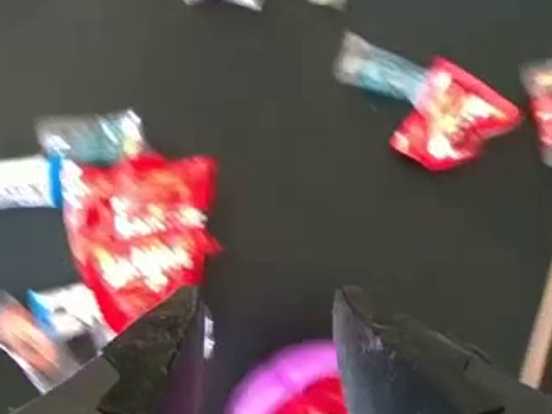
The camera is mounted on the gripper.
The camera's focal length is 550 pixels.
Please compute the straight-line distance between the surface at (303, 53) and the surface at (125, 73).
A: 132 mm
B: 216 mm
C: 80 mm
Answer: A: 132 mm
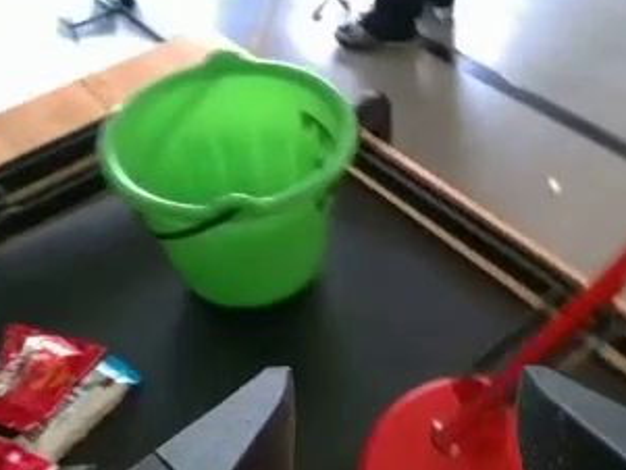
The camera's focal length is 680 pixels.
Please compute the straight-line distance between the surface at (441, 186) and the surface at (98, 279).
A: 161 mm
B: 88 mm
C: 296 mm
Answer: C: 296 mm
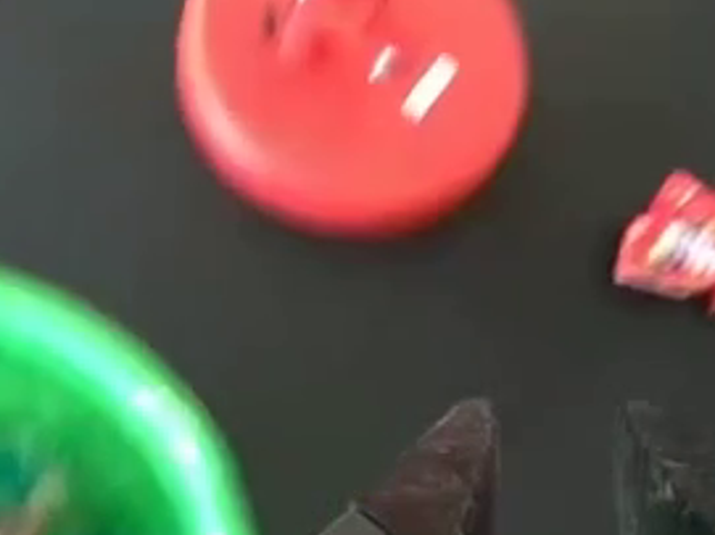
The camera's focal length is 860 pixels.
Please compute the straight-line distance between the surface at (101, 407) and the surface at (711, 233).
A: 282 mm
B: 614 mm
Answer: A: 282 mm
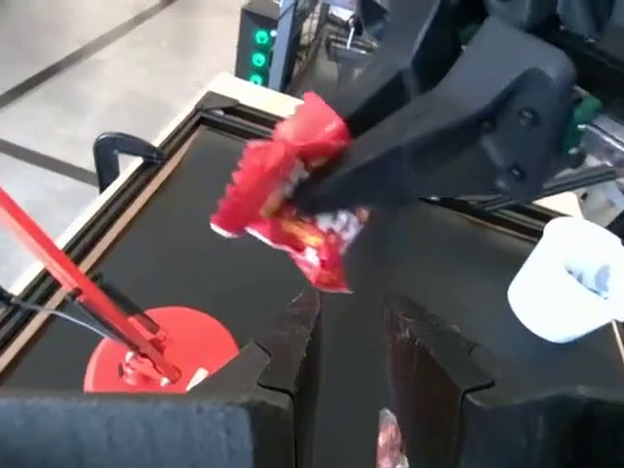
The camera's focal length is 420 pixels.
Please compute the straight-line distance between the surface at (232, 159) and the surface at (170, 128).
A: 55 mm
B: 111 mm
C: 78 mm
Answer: B: 111 mm
